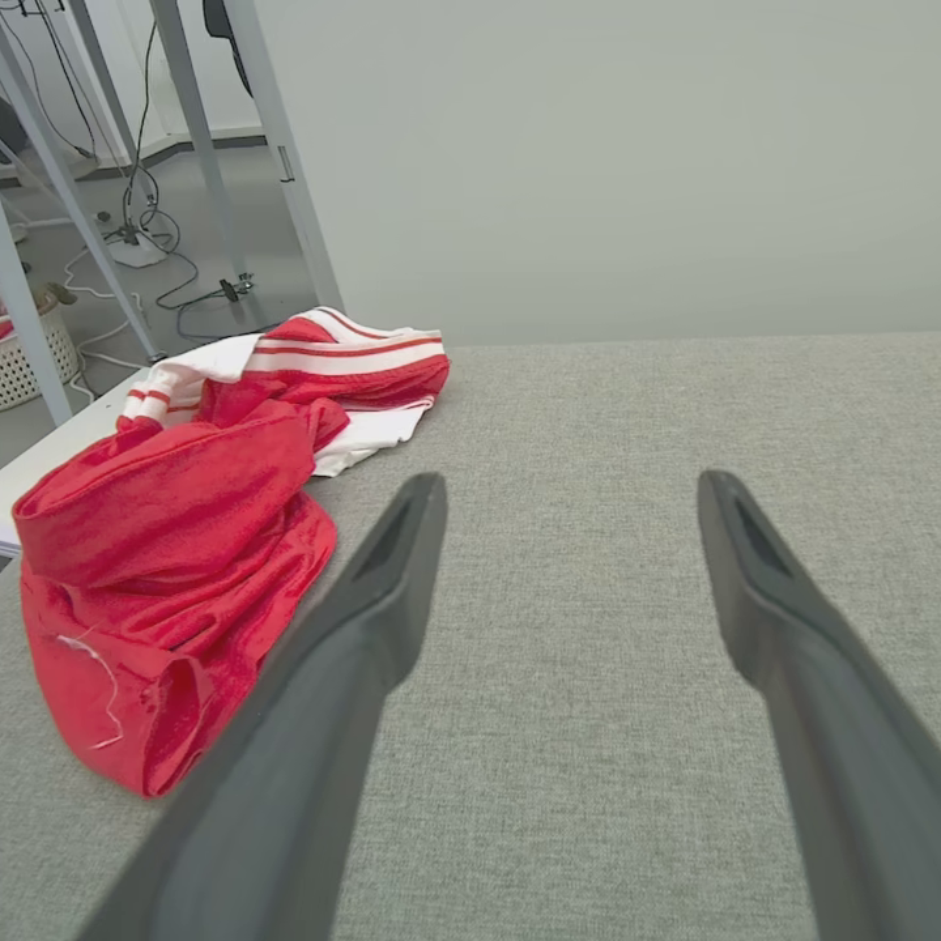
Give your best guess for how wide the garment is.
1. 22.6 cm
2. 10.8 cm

2. 10.8 cm

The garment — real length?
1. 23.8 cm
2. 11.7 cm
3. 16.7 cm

1. 23.8 cm

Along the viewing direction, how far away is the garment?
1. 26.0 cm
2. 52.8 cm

1. 26.0 cm

